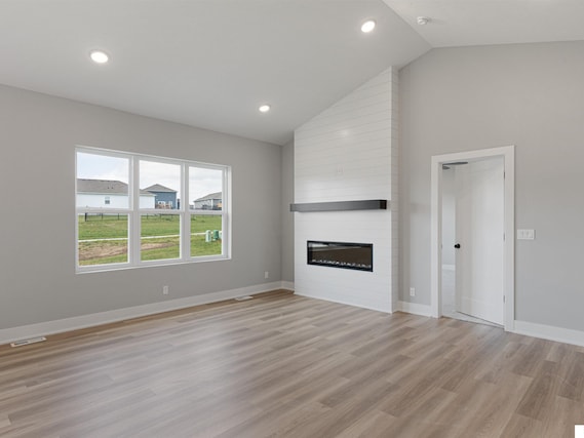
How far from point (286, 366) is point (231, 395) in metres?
0.66

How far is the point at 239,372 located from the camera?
120 inches

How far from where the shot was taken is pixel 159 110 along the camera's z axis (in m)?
4.90

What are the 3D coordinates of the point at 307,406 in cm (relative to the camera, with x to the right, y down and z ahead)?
(11, 131, 249)

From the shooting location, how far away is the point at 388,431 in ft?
7.23

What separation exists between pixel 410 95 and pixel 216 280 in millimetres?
4082

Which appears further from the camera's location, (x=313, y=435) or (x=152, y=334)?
(x=152, y=334)

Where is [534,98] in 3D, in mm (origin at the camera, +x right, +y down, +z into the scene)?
(2710, -1342, 3961)

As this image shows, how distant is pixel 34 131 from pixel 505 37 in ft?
17.7

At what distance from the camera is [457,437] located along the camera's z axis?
2128 mm

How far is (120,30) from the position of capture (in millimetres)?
3376

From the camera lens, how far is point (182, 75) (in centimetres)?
424

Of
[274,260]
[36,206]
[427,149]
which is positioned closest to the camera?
[36,206]

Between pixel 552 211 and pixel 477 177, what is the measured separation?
3.39 ft

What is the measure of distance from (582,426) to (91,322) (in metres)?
4.85

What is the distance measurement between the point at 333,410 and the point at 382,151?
3627 mm

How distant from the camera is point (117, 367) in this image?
317 cm

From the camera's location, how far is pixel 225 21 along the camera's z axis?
139 inches

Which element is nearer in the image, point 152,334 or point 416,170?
point 152,334

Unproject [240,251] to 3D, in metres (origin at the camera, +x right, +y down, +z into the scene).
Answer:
(-0.89, 0.57, 6.21)

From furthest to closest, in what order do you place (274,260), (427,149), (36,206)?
(274,260) > (427,149) > (36,206)

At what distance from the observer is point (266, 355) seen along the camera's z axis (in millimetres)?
3428

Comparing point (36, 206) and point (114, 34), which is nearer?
point (114, 34)
